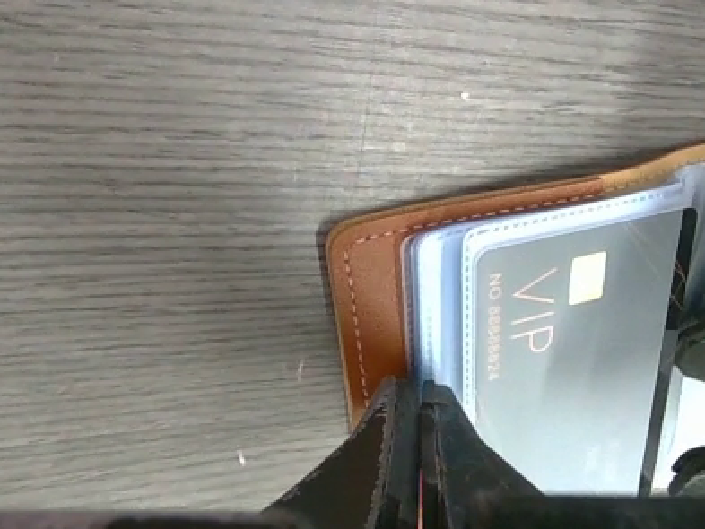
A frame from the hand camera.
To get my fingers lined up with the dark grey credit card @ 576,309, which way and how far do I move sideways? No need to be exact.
right: 34mm
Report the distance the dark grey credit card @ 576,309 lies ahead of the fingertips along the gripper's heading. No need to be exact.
15mm
